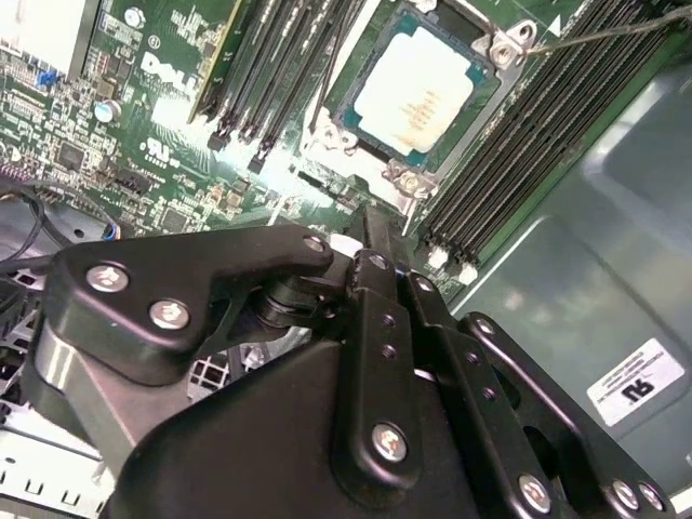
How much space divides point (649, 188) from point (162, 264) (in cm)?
19.2

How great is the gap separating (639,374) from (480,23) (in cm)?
15.3

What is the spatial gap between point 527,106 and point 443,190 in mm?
56

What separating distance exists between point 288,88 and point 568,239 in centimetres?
15.1

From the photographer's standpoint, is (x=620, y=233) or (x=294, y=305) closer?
(x=294, y=305)

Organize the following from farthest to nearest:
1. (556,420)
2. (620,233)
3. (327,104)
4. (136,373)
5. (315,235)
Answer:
(327,104), (620,233), (315,235), (556,420), (136,373)

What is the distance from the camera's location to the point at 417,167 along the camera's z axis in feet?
0.71

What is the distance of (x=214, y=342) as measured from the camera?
9.6 cm

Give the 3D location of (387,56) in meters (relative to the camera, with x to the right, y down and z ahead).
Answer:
(0.019, -0.087, 0.186)

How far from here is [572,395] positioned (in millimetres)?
162

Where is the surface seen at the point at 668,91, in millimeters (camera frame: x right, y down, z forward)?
(148, -76, 193)

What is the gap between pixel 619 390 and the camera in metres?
0.15

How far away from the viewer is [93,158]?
0.720ft

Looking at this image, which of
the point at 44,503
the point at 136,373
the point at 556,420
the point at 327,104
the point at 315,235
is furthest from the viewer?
the point at 44,503

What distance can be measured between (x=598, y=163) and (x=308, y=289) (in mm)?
176

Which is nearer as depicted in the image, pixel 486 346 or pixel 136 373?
pixel 136 373

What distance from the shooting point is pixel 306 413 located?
6.9 cm

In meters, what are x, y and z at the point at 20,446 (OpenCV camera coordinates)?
(-0.162, 0.094, 0.212)

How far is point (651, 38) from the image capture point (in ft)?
0.61

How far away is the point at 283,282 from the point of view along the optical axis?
10.7cm

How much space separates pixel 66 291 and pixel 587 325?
0.581 feet

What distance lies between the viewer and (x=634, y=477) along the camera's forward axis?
8.6 cm

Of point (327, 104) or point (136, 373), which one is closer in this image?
point (136, 373)
